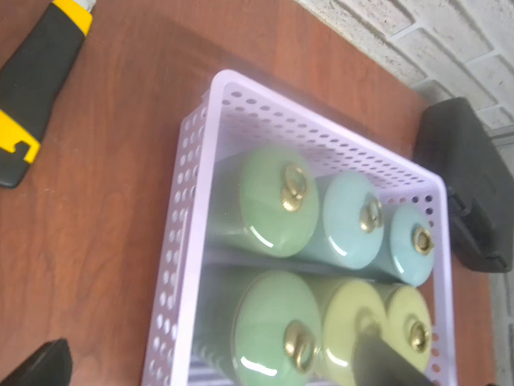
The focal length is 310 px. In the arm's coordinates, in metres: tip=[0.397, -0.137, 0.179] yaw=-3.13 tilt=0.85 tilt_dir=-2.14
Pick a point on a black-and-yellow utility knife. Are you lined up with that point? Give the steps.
Black-and-yellow utility knife: pixel (3, 140)
Going straight down, the gripper lands at: (100, 284)
Error right in the picture ≈ -0.070 m
Error up in the picture ≈ 0.089 m
Picture right, in the arm's axes = (cos(yaw), sin(yaw)) = (cos(-3.13), sin(-3.13)) = (-1.000, -0.012)
Picture up, in the arm's axes = (-sin(yaw), cos(yaw)) = (0.012, -1.000)
Move = error right * picture right + error up * picture up = -0.070 * (-1.000, -0.012) + 0.089 * (0.012, -1.000) = (0.071, -0.088) m
New position = tip + move = (0.397, -0.137) + (0.071, -0.088) = (0.468, -0.225) m
Length of the move = sqrt(0.071^2 + (-0.088)^2) = 0.113 m
Lined up (within 0.02 m)? 0.113 >= 0.02, so no
